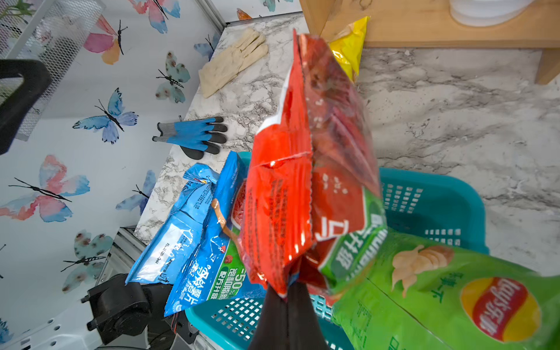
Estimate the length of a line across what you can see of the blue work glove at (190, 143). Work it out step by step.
Actual size: about 10.7 cm
Edge pixels: (188, 121), (192, 158)
Apparent size = sqrt((192 - 188)^2 + (158 - 121)^2) = 37 px
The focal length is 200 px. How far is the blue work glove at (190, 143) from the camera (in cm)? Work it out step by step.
Depth = focal length * actual size / apparent size = 200 * 10.7 / 37 = 57.8 cm
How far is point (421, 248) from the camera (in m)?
0.19
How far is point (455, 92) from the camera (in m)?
0.33
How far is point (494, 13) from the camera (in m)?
0.25
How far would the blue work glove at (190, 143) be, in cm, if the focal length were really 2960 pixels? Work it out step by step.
Depth = focal length * actual size / apparent size = 2960 * 10.7 / 37 = 856.0 cm
